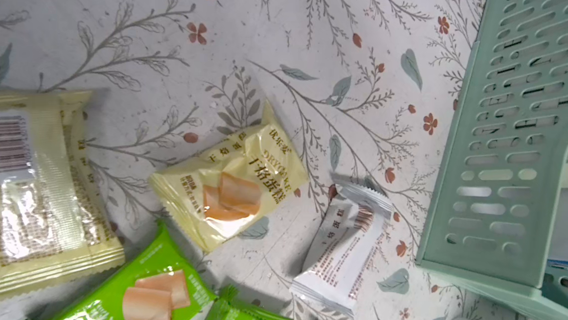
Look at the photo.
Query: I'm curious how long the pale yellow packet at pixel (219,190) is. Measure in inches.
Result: About 2.9 in
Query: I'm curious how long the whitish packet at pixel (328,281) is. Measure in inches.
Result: About 3.1 in
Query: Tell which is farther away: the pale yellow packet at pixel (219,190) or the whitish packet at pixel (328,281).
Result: The whitish packet
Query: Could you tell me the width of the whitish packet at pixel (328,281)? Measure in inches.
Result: About 1.5 in
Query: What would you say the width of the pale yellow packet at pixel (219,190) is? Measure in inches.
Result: About 1.8 in
